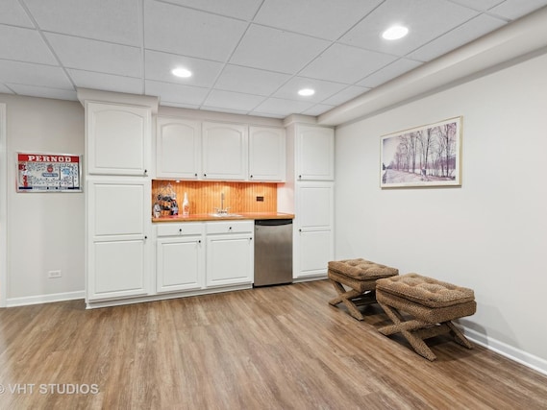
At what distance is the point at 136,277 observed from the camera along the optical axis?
3524mm

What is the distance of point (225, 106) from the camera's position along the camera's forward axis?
12.8 feet

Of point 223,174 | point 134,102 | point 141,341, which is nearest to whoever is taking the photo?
point 141,341

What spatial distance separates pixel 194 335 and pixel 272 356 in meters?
0.78

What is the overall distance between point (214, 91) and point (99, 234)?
80.3 inches

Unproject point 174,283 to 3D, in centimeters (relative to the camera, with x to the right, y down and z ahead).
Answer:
(-121, 96, 372)

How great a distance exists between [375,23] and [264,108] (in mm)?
2113

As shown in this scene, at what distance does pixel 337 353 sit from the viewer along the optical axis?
2.44 metres

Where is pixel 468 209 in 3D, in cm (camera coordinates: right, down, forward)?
(171, 4, 272)

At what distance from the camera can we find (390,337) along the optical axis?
2.73m

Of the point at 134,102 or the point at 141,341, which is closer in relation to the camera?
the point at 141,341

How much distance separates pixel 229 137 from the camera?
431cm

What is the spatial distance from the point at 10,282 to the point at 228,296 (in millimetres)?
2478

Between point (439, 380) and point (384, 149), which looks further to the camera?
point (384, 149)

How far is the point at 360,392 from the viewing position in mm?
1962

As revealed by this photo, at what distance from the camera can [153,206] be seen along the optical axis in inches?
162

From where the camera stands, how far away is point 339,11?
1.92 metres

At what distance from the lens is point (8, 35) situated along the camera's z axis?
214 centimetres

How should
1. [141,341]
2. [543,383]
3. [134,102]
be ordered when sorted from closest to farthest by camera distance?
[543,383]
[141,341]
[134,102]

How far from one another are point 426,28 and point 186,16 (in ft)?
5.30

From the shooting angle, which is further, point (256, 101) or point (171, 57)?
point (256, 101)

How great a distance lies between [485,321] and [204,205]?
11.6ft

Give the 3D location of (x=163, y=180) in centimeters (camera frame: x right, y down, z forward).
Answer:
(-154, -34, 427)
